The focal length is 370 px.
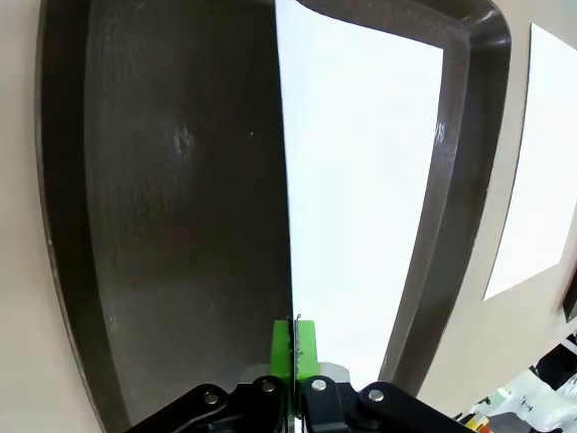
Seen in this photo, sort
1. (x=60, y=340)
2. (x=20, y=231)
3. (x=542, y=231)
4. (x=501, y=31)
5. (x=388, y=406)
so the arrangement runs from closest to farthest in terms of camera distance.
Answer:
(x=388, y=406) → (x=20, y=231) → (x=60, y=340) → (x=501, y=31) → (x=542, y=231)

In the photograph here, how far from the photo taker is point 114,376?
202 mm

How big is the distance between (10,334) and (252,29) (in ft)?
0.75

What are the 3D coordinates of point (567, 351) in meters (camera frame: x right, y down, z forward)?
(2.008, 0.953, 1.918)

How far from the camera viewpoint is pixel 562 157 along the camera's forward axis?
349 mm

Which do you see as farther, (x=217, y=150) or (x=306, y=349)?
(x=217, y=150)

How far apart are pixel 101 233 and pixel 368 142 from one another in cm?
16.5

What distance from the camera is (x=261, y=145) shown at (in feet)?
0.64

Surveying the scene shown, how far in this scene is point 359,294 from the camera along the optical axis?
259 mm

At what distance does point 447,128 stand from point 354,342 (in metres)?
0.19

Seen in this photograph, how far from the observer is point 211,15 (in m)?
0.16

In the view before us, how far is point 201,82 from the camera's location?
170 millimetres

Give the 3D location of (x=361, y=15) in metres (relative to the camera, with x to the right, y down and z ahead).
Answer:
(0.043, -0.118, 0.189)

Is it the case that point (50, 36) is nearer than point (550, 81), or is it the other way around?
point (50, 36)

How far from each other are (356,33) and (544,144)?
269mm

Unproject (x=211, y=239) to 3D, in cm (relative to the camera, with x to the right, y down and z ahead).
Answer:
(-4.3, 1.3, 20.3)

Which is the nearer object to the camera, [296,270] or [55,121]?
[55,121]

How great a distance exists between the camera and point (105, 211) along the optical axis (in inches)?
6.73

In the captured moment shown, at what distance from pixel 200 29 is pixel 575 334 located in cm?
284.7

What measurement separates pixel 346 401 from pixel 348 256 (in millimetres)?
150

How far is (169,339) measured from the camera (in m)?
0.21

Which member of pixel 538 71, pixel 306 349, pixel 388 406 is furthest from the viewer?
pixel 538 71

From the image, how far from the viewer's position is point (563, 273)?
478mm
